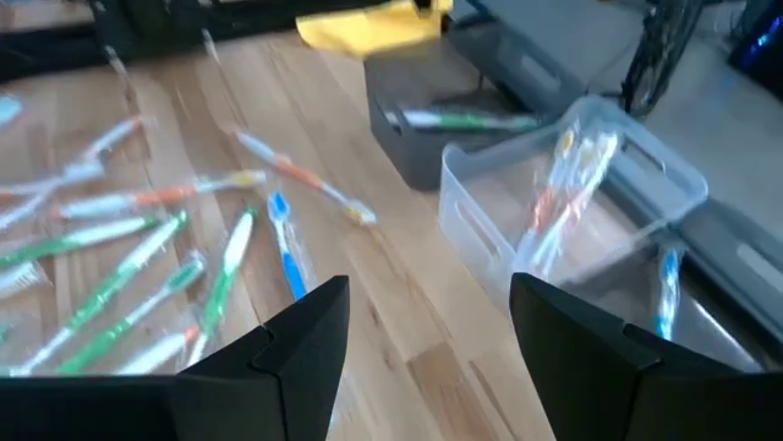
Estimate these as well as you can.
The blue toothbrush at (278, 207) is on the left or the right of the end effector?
left

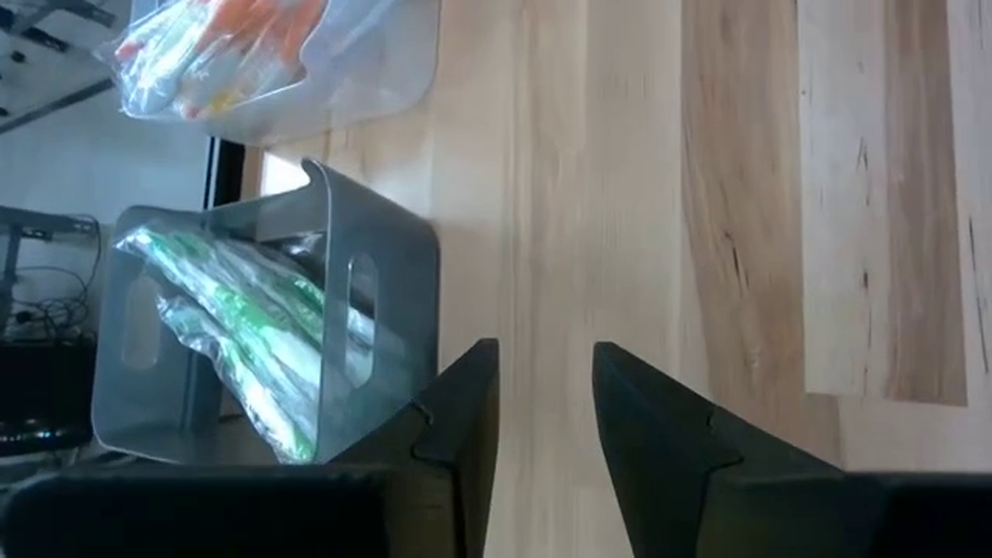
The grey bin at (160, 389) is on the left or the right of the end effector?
left

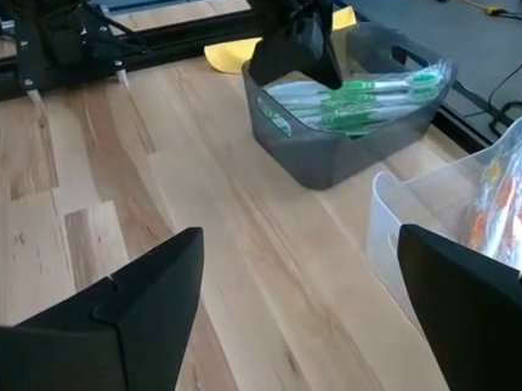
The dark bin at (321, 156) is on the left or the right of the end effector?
right

